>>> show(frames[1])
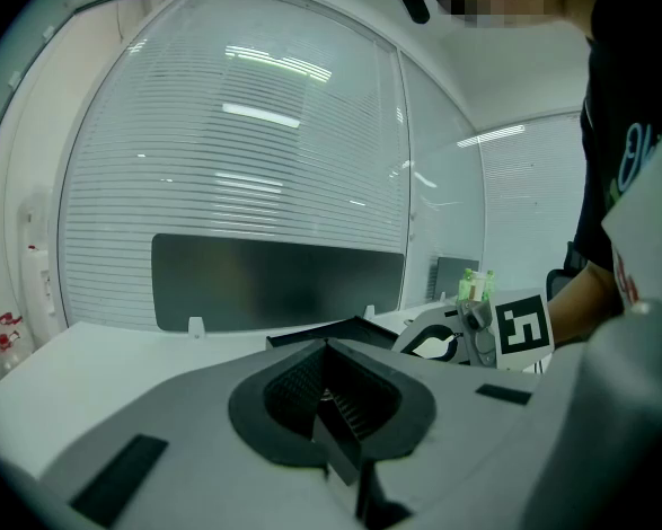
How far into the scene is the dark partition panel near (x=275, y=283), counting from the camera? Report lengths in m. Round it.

Around 0.43 metres.

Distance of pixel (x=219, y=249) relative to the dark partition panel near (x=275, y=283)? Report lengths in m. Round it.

Around 0.16 metres.

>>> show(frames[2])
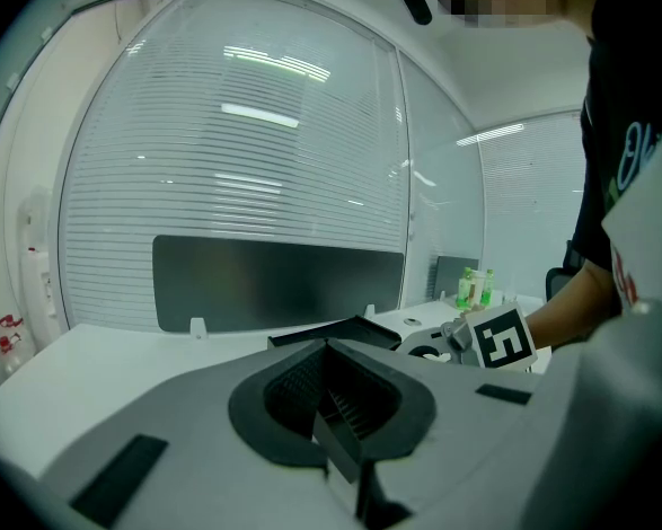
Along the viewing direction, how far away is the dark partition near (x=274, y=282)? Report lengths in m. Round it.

Around 0.43 metres.

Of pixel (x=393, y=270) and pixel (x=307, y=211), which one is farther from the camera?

Pixel (x=393, y=270).

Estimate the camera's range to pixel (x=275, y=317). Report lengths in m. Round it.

Around 0.45 metres.

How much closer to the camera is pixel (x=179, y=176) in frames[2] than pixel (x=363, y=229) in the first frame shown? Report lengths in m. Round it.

0.29 metres.

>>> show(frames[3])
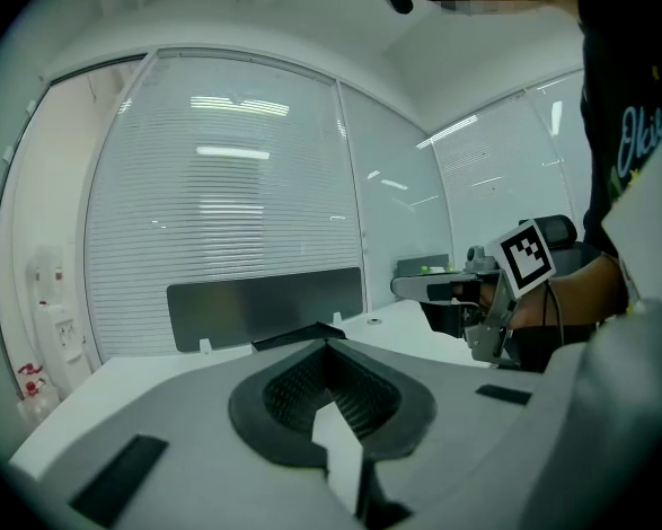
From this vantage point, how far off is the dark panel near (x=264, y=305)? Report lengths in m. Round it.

Around 0.60 metres.

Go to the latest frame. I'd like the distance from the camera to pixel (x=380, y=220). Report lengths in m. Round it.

Around 0.98 metres.

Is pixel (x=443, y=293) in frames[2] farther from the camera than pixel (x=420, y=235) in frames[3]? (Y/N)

N.

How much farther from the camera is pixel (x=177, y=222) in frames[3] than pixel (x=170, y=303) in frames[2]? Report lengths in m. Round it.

0.16 metres.

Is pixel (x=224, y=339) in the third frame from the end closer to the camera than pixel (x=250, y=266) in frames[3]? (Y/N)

Y.

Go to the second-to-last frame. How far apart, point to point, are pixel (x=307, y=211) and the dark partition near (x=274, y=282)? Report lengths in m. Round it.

Around 0.23 metres.

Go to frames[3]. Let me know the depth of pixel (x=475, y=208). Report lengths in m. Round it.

Around 1.32 metres.

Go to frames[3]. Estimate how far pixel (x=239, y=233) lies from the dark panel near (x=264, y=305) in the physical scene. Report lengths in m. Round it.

Around 0.29 metres.

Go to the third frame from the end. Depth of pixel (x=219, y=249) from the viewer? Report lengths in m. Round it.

Around 0.35 metres.

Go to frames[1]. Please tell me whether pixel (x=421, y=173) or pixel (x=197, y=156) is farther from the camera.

Pixel (x=421, y=173).

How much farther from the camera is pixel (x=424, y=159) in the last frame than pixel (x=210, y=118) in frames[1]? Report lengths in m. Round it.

1.07 metres.

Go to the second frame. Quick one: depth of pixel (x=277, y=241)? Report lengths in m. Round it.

Around 0.46 metres.

